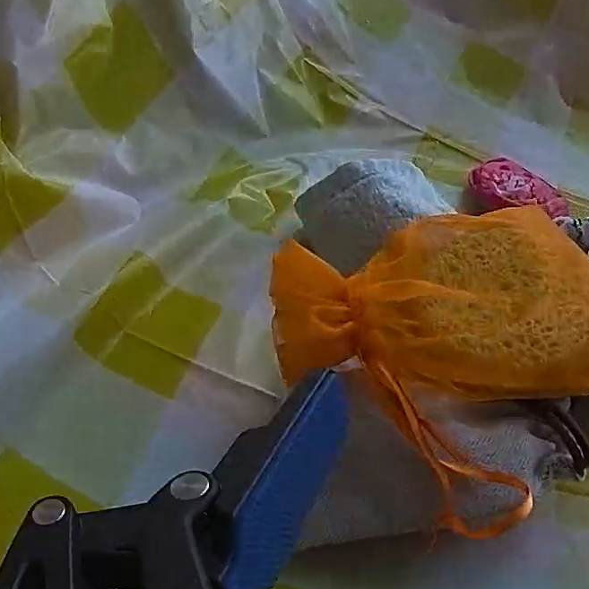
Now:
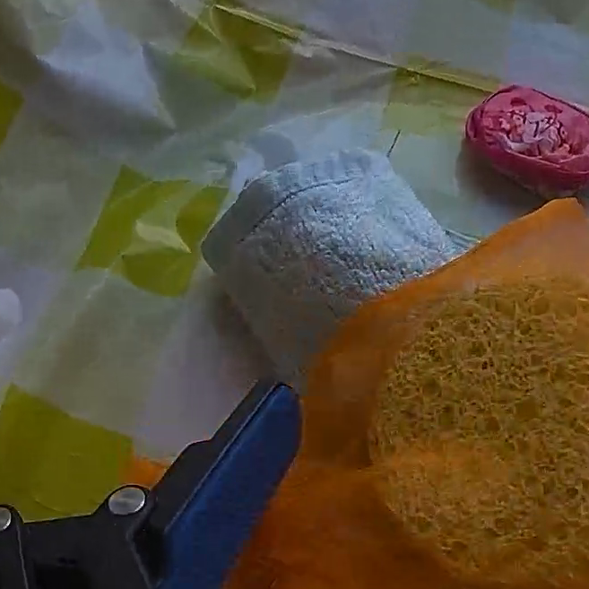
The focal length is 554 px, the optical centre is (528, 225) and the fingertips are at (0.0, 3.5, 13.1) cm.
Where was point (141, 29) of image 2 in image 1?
[257, 58]
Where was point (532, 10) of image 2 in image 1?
[522, 113]
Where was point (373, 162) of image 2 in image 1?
[417, 173]
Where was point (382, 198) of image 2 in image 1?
[424, 190]
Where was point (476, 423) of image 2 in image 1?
[476, 287]
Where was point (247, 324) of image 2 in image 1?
[320, 252]
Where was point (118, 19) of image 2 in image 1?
[244, 45]
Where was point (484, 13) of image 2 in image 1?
[488, 110]
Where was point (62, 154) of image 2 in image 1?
[191, 123]
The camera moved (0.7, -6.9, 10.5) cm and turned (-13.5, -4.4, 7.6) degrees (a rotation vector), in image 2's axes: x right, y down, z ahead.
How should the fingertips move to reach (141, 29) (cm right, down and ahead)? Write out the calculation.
Same point in image 1: (257, 58)
Lens distortion: too large to triangulate
Estimated depth ≈ 19.9 cm
Right of the camera ≈ -18.0 cm
Down from the camera ≈ -9.1 cm
Offset = (right, down, depth) - fingertips = (-18.0, -9.1, 19.9) - (0.0, 3.5, 13.1) = (-18.0, -12.6, 6.8) cm
Is that point where the fingertips would close? no
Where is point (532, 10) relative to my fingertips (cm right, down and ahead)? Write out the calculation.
Same point in image 1: (522, 113)
Lens distortion: too large to triangulate
Estimated depth ≈ 33.4 cm
Right of the camera ≈ 0.3 cm
Down from the camera ≈ -13.7 cm
Offset = (right, down, depth) - fingertips = (0.3, -13.7, 33.4) - (0.0, 3.5, 13.1) = (0.3, -17.2, 20.3) cm
Is that point where the fingertips would close? no
